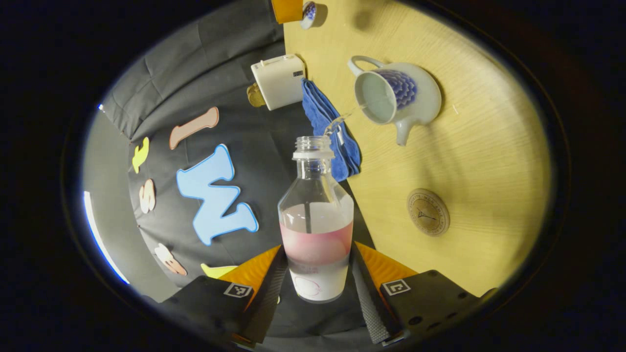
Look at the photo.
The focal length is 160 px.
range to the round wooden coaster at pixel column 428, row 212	8 in
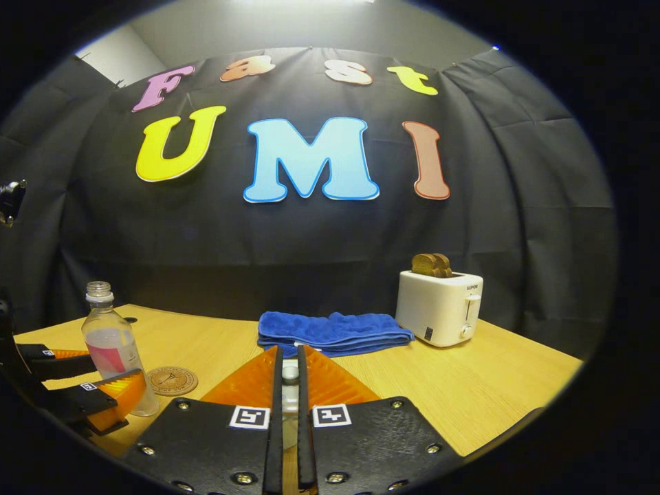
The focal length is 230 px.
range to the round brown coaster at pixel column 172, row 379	8 in
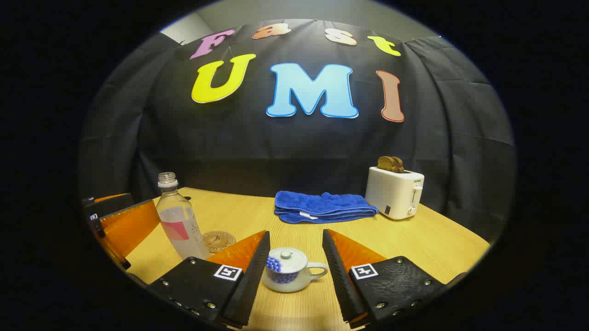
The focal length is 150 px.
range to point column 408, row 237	10 in
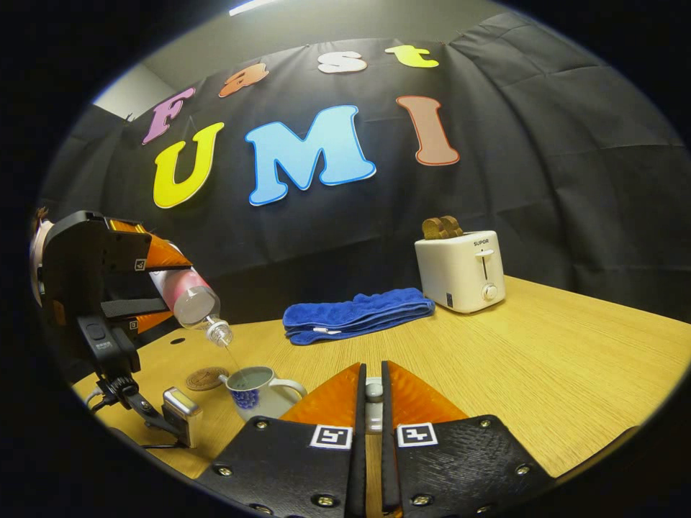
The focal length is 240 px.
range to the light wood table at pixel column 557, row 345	7 in
